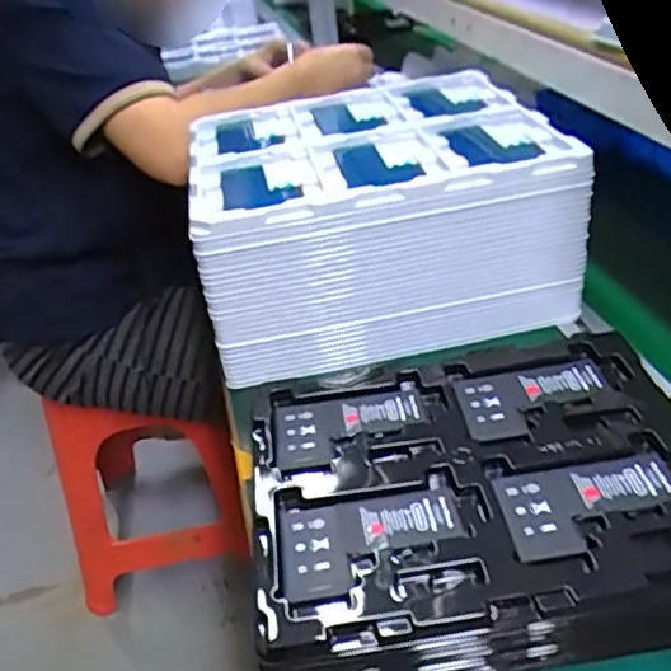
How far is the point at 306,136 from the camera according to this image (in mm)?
689

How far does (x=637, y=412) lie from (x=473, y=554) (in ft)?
0.51

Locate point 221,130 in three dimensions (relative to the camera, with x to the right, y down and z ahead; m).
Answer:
(-0.116, -0.210, 0.729)

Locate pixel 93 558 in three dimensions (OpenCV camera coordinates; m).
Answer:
(-0.431, 0.397, 1.268)

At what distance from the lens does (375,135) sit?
66.4 centimetres

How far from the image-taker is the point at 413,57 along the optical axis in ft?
3.66

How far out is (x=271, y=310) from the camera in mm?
590

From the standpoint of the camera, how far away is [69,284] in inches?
36.45

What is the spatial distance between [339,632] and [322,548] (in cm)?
5.5

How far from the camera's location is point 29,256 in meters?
0.94

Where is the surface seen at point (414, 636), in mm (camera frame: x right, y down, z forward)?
(40, 150, 355)

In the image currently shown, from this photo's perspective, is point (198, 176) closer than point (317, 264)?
No

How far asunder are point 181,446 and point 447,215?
3.794 feet

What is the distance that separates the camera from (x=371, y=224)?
0.56m

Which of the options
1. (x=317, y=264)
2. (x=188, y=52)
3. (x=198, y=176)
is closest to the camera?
(x=317, y=264)

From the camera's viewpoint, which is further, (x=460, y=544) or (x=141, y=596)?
(x=141, y=596)

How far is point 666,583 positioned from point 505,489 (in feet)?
0.32

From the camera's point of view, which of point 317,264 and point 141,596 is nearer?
point 317,264

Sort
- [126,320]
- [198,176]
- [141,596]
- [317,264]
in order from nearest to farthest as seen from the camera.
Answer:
[317,264]
[198,176]
[126,320]
[141,596]

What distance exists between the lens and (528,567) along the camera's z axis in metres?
0.38

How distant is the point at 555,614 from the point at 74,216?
776mm

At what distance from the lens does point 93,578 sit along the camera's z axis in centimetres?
127.2

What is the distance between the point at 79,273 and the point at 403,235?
1.710 ft
